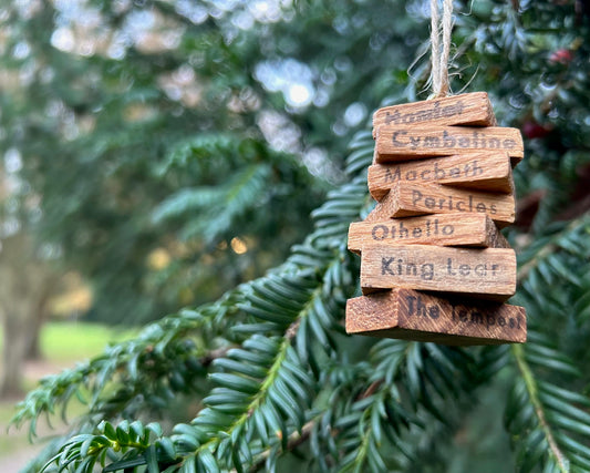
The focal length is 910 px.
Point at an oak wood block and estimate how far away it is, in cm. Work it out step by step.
Pixel: (435, 319)
Edges: (347, 312), (526, 326)
Span in the image = √((526 − 347)² + (326 − 312)²) = 180 px
Physical span ≈ 4.4 cm
Distance from the camera = focal length × physical span / span in the image = 910 × 4.4 / 180 = 22.2 cm
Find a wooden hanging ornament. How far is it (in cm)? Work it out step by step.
Pixel: (440, 227)
Edges: (433, 340), (448, 96)
Span in the image = √((448 − 433)² + (340 − 96)²) = 244 px
Physical span ≈ 6.0 cm
Distance from the camera = focal length × physical span / span in the image = 910 × 6.0 / 244 = 22.4 cm
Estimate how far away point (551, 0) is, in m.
0.32
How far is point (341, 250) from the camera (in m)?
0.27
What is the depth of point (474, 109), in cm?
22.8
